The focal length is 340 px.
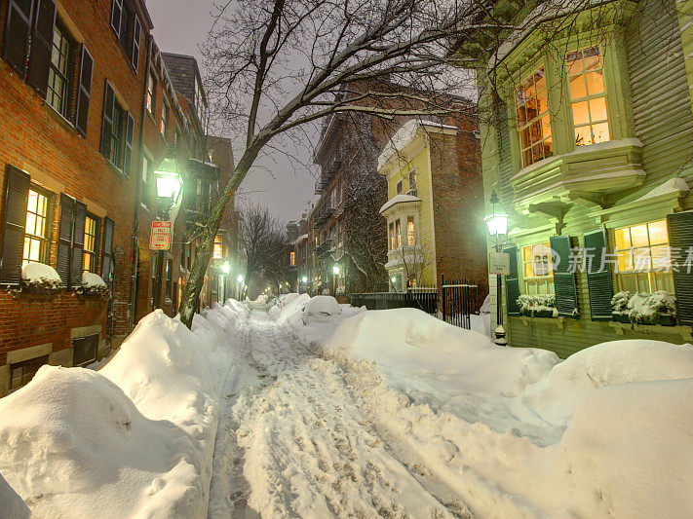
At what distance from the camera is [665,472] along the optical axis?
2.19 m

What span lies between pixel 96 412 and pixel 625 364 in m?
5.85

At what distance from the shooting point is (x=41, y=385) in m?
2.71

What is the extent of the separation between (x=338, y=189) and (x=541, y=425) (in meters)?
29.8

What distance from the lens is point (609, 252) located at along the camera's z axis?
296 inches

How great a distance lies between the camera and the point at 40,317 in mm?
6168

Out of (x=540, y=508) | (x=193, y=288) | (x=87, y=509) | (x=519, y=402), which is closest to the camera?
(x=87, y=509)

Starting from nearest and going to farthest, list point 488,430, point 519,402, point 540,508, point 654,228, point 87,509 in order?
point 87,509 < point 540,508 < point 488,430 < point 519,402 < point 654,228

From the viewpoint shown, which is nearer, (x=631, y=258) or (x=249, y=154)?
(x=631, y=258)

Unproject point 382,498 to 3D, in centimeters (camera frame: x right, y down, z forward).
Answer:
(32, 207, 295)

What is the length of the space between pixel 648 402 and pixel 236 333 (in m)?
13.8

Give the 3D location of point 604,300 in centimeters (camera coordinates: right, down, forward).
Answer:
(584, 92, 751)

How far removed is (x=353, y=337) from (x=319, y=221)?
28.7 meters

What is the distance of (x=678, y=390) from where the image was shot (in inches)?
97.7

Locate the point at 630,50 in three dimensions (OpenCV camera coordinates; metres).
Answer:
(6.35, -4.69, 7.42)

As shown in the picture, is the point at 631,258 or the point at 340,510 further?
the point at 631,258

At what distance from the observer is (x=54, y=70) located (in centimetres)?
688

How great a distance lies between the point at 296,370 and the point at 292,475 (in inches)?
172

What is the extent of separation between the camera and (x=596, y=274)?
25.1ft

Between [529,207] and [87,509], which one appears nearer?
[87,509]

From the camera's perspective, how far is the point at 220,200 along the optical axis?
9.13m

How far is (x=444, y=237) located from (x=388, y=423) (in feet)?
53.9

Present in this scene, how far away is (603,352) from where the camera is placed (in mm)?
4721
